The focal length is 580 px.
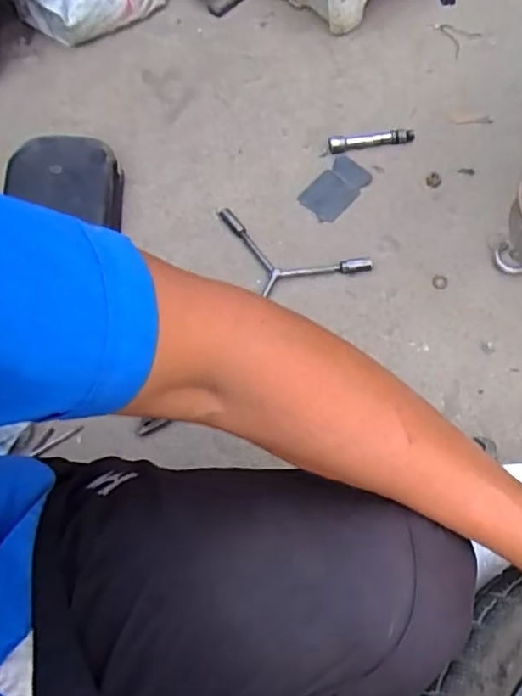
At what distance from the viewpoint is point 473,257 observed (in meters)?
0.852

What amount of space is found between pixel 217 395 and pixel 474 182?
2.548 ft

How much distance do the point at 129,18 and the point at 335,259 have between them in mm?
600

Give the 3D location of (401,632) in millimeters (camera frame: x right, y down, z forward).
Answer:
(81, 162, 313)

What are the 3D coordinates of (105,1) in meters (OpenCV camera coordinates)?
(-0.239, -0.568, 1.038)

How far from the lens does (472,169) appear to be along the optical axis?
3.047ft

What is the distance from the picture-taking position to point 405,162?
0.940m

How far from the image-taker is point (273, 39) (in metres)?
1.093

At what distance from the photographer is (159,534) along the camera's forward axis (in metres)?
0.383

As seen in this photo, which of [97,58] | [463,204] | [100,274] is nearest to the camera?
[100,274]

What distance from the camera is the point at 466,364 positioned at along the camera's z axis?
30.47 inches

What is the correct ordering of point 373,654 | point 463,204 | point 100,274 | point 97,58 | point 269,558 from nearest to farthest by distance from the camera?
point 100,274 < point 373,654 < point 269,558 < point 463,204 < point 97,58

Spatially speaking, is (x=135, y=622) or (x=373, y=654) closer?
(x=373, y=654)

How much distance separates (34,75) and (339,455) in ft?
3.180

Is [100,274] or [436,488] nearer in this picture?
[100,274]

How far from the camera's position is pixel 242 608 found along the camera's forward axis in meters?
0.352

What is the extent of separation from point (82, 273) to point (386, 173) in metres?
0.767

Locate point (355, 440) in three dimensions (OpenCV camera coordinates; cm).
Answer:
(5.3, 5.1, 30.7)

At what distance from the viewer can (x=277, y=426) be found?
31.4 centimetres

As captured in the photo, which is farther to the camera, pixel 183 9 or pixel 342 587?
pixel 183 9

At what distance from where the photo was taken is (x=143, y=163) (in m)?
0.969

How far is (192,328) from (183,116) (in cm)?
82.8

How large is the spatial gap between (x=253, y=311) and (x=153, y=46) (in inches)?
38.58
